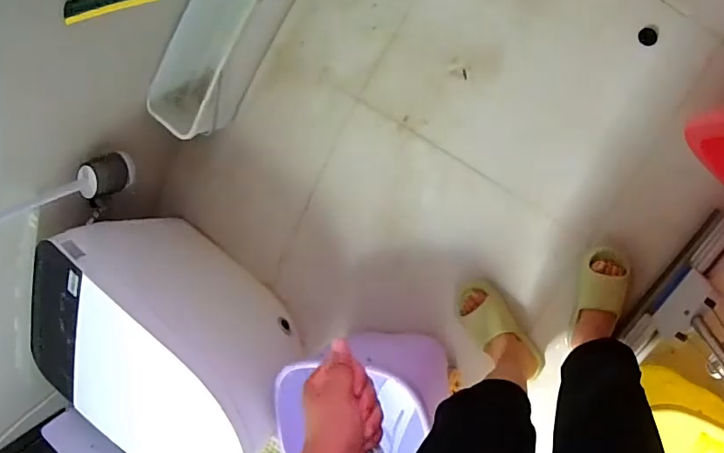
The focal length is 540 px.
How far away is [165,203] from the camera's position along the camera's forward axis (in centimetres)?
141.7

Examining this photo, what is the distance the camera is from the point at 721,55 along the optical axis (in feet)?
2.864

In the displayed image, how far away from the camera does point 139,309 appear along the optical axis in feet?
3.329

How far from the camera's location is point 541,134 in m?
1.030

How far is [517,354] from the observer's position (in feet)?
3.364

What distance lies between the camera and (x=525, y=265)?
107.7 centimetres

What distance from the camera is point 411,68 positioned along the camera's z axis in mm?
1113

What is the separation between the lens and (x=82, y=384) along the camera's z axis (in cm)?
109.2

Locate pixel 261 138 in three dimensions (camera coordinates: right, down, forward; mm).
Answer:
(-249, -208, 1270)

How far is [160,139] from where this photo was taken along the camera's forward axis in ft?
4.435
